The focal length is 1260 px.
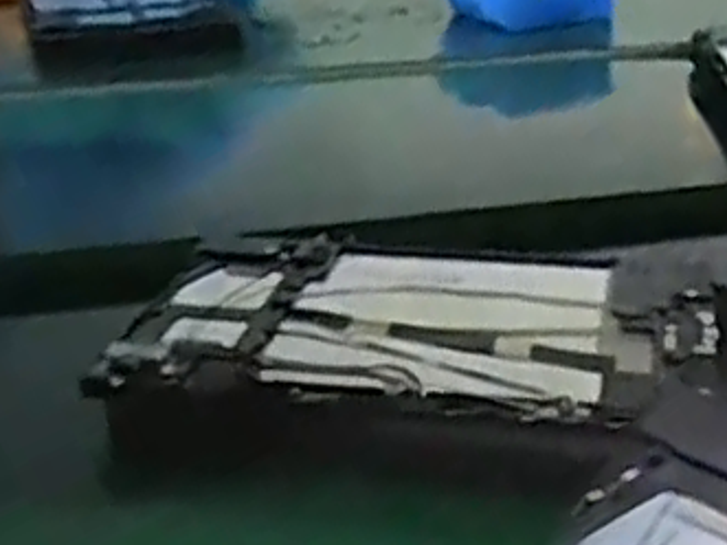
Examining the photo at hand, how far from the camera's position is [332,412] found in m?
0.466

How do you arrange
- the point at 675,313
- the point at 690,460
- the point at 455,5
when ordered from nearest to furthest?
1. the point at 690,460
2. the point at 675,313
3. the point at 455,5

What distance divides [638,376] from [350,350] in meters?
0.115

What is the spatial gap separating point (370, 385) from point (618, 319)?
117 millimetres

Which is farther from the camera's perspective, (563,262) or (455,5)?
(455,5)

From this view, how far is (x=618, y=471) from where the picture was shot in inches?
11.49

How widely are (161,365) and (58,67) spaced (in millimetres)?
578

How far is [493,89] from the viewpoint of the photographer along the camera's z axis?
43.95 inches

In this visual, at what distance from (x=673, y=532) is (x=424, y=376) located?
0.209 meters

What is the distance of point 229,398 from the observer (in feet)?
1.562

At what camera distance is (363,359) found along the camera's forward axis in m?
0.499

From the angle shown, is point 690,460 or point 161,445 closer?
point 690,460

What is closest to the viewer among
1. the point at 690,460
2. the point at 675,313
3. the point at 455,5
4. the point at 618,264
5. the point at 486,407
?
the point at 690,460

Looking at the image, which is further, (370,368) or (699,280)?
(699,280)

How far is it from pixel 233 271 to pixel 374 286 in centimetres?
6.6

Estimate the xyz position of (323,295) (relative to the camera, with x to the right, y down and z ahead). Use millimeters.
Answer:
(-17, 10, 558)

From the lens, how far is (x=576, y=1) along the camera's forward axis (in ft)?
3.413

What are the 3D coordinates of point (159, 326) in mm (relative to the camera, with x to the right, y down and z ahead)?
(-83, 22, 529)

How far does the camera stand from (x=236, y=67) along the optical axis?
1.008m

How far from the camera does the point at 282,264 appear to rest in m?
0.583

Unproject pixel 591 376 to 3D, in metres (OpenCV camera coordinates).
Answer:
(0.087, 0.040, 0.474)

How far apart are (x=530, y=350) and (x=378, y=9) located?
66.1 cm

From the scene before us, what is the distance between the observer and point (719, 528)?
0.278 metres
